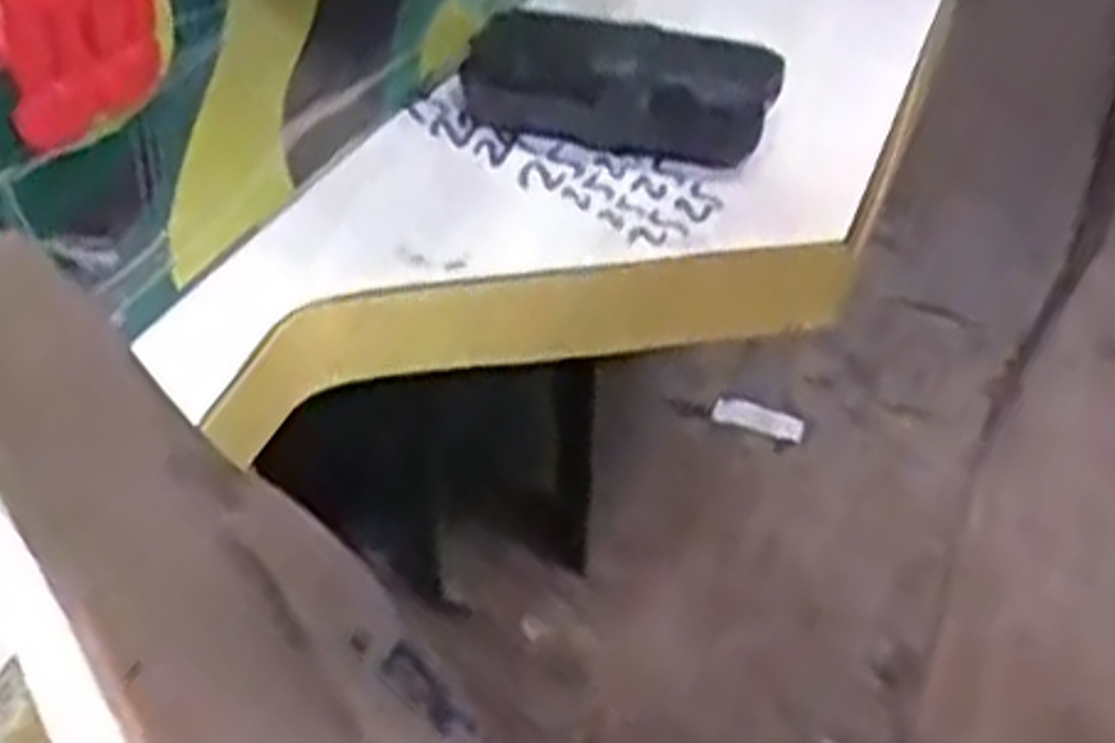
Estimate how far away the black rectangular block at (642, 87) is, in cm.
54.0
